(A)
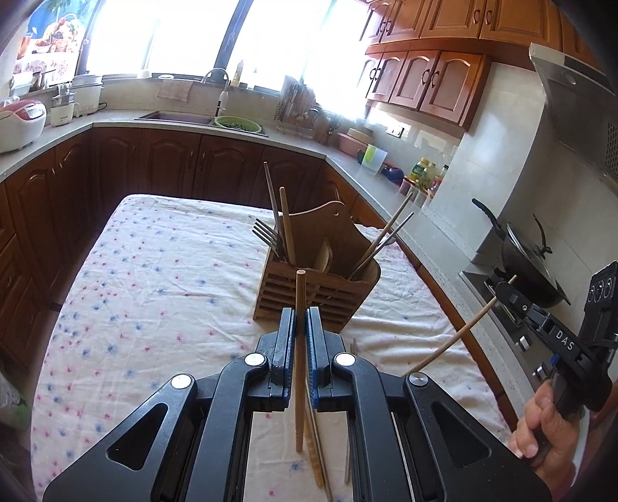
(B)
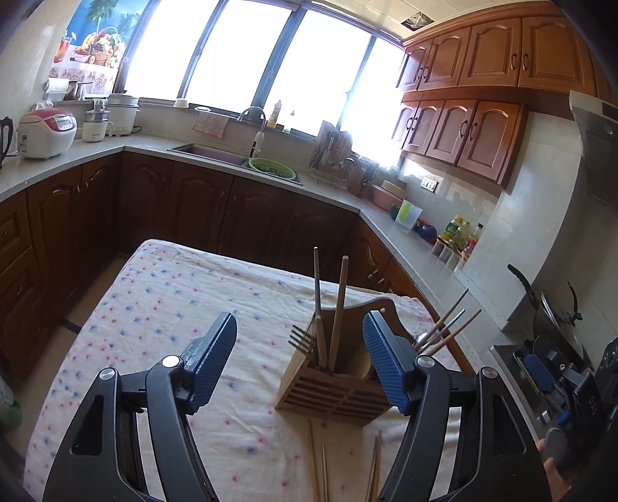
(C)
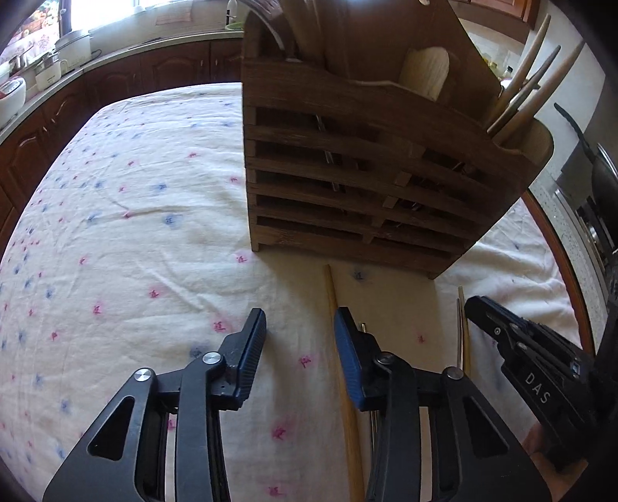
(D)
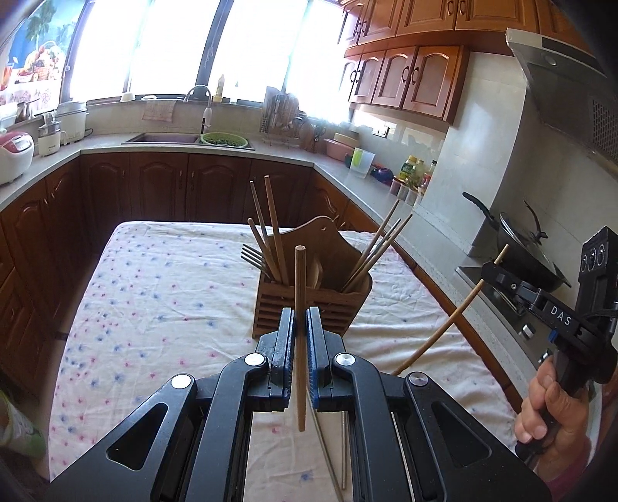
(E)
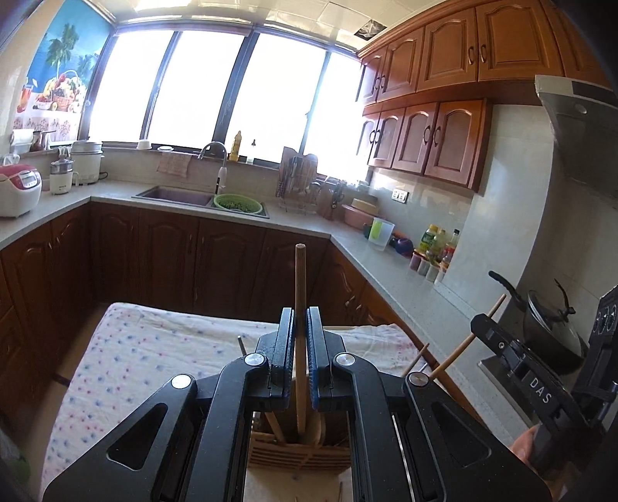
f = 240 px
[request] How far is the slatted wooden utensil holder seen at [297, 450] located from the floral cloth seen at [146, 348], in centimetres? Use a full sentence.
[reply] The 3D distance between the slatted wooden utensil holder seen at [297, 450] and the floral cloth seen at [146, 348] comes to 34.1cm.
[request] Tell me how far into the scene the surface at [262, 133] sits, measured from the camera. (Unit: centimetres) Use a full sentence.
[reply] Seen from the camera, the surface at [262, 133] lies at a depth of 168.9cm.
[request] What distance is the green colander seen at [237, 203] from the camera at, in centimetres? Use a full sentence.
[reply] The range from the camera to the green colander seen at [237, 203] is 138.7cm.
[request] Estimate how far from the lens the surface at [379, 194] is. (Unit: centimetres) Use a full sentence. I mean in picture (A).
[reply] The camera depth at the surface at [379, 194] is 96.6cm.
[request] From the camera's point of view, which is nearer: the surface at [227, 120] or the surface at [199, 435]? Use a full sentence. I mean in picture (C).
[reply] Weighing the surface at [227, 120] against the surface at [199, 435] for camera distance, the nearer is the surface at [199, 435].
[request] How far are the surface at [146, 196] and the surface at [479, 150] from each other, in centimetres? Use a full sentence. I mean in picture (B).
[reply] The 3D distance between the surface at [146, 196] and the surface at [479, 150] comes to 175.5cm.
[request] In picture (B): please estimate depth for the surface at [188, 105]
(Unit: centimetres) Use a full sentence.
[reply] The camera's distance to the surface at [188, 105] comes out to 146.8cm.
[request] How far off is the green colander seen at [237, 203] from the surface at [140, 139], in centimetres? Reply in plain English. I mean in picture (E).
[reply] Straight-line distance, the surface at [140, 139] to the green colander seen at [237, 203]: 110.6cm.
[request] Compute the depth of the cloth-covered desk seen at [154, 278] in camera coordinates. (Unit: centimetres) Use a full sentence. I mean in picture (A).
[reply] Seen from the camera, the cloth-covered desk seen at [154, 278] lies at a depth of 33.1cm.
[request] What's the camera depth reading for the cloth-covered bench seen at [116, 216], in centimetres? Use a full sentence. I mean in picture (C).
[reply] The camera's distance to the cloth-covered bench seen at [116, 216] comes out to 15.1cm.
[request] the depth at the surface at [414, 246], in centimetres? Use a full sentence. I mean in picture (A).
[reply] The depth of the surface at [414, 246] is 66.0cm.
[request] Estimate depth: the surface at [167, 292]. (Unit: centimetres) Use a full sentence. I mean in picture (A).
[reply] The camera is separated from the surface at [167, 292] by 32.2cm.
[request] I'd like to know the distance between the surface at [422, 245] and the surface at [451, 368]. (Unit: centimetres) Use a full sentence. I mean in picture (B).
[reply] Between the surface at [422, 245] and the surface at [451, 368], the distance is 84.0cm.
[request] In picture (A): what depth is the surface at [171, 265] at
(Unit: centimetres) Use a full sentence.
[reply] The surface at [171, 265] sits 36.7cm from the camera.
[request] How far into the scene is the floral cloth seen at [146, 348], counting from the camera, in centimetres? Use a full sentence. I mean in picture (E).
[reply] The floral cloth seen at [146, 348] lies at roughly 36.8cm from the camera.
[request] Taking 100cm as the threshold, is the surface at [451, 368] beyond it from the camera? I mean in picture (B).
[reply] No
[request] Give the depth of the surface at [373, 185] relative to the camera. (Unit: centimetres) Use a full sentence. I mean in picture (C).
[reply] Seen from the camera, the surface at [373, 185] lies at a depth of 10.1cm.
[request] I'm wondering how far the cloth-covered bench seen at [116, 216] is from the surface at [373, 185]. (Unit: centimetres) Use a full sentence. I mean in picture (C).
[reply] The distance from the surface at [373, 185] to the cloth-covered bench seen at [116, 216] is 18.8cm.
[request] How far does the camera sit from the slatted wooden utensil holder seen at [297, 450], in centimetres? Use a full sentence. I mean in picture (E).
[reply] The distance from the camera to the slatted wooden utensil holder seen at [297, 450] is 19.2cm.
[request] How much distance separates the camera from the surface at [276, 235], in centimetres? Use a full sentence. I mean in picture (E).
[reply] The surface at [276, 235] is at a depth of 126.9cm.
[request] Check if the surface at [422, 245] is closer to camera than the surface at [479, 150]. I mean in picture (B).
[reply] No
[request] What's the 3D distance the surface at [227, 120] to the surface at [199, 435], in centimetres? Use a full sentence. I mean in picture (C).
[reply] The surface at [227, 120] and the surface at [199, 435] are 29.0cm apart.
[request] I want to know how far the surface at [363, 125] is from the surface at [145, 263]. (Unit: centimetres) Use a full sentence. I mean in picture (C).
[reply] Between the surface at [363, 125] and the surface at [145, 263], the distance is 14.8cm.
